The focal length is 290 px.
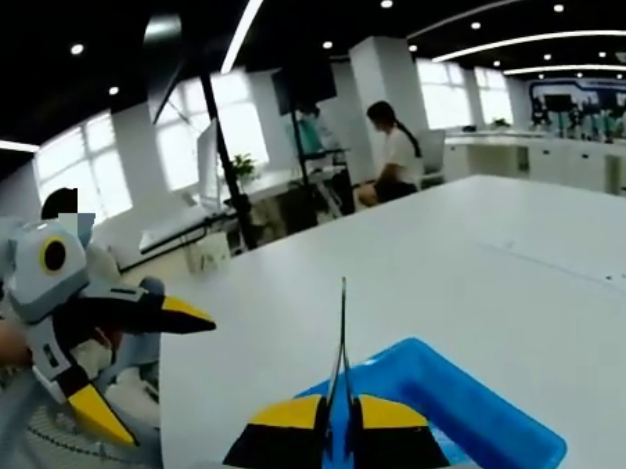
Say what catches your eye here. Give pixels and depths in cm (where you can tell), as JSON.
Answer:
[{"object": "container", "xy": [477, 424], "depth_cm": 15.9}, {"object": "tweezers", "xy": [344, 336]}]

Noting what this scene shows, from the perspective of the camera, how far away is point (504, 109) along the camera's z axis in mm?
5268

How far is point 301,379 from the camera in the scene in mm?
287

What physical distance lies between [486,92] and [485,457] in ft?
23.072

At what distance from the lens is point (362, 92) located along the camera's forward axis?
3952 mm

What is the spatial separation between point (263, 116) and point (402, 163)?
113.16 inches

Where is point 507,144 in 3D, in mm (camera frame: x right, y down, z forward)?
(1946, -961, 2399)

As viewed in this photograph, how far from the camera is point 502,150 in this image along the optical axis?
2758 millimetres

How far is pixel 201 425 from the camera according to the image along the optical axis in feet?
0.794

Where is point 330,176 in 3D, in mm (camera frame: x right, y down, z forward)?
(128, -445, 2207)

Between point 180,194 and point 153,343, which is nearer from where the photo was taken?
point 153,343

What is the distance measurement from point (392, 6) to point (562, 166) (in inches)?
106.91

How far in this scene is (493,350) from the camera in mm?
245

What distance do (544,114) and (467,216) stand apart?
5.201m

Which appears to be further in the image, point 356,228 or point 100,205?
point 100,205

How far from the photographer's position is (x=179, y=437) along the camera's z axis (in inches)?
8.90

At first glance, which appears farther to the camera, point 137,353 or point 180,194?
point 180,194

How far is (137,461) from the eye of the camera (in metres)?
0.185
